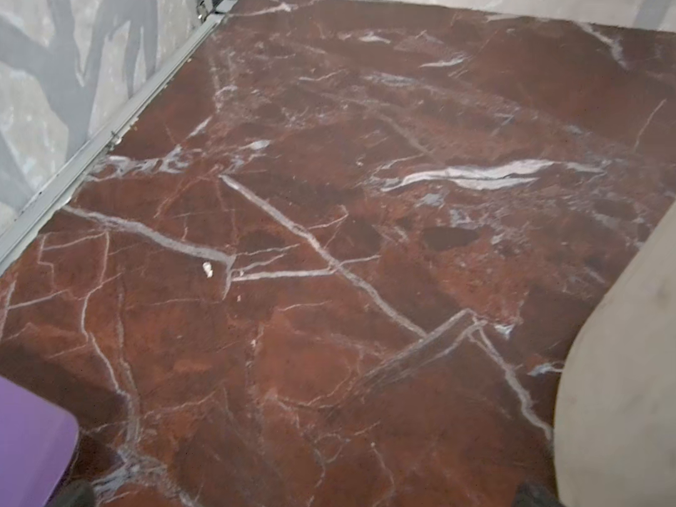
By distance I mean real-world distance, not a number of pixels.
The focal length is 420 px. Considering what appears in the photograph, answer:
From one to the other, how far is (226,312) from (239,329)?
0.036 ft

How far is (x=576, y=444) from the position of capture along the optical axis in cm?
14.3

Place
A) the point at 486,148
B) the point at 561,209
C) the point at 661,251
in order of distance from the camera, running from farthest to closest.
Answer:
the point at 486,148 > the point at 561,209 > the point at 661,251

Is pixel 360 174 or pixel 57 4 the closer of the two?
pixel 360 174

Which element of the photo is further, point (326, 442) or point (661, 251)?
point (326, 442)

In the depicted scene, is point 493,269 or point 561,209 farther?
point 561,209

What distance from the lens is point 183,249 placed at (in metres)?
0.210

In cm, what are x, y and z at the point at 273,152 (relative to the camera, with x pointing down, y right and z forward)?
(-5.7, -4.0, 25.5)

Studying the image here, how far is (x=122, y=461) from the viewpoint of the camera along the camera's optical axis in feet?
0.490

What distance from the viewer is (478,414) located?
0.167 metres

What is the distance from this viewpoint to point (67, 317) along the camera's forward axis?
7.24 inches

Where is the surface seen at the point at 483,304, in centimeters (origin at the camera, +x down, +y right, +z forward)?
(2.2, 6.5, 19.6)

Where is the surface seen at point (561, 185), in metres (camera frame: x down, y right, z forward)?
(-0.035, 0.121, 0.243)

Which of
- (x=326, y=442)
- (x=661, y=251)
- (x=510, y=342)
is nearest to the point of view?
(x=661, y=251)

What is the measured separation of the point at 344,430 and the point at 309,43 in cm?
27.5

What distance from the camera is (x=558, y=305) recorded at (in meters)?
0.197

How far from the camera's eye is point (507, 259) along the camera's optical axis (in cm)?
21.2

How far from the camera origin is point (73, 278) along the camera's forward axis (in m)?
0.197

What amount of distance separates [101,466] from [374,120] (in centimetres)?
22.8

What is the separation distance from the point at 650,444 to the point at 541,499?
39mm

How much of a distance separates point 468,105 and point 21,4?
0.297 metres

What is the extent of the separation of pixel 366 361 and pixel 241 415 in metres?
0.055

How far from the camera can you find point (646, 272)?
12.3 cm
